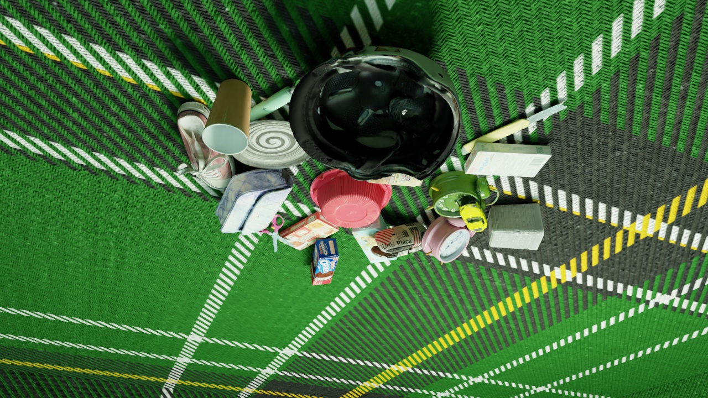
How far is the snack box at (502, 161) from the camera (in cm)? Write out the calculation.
Endpoints: (467, 158), (547, 161)
Real size ≈ 16.6 cm
Apparent size = √((547 - 467)² + (161 - 158)²) = 80 px
Focal length ≈ 510 px
Distance from the camera = focal length · real size / apparent size = 510 · 16.6 / 80 = 105.8 cm
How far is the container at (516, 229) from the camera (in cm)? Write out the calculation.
Endpoints: (487, 226), (543, 226)
Real size ≈ 13.5 cm
Apparent size = 543 - 487 = 56 px
Distance from the camera = focal length · real size / apparent size = 510 · 13.5 / 56 = 122.9 cm
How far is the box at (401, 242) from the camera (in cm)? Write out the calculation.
Endpoints: (371, 247), (423, 235)
Real size ≈ 12.9 cm
Apparent size = √((423 - 371)² + (247 - 235)²) = 53 px
Distance from the camera = focal length · real size / apparent size = 510 · 12.9 / 53 = 124.1 cm
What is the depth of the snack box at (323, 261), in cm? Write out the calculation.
Endpoints: (325, 238), (325, 284)
Real size ≈ 12.5 cm
Apparent size = 284 - 238 = 46 px
Distance from the camera = focal length · real size / apparent size = 510 · 12.5 / 46 = 138.6 cm
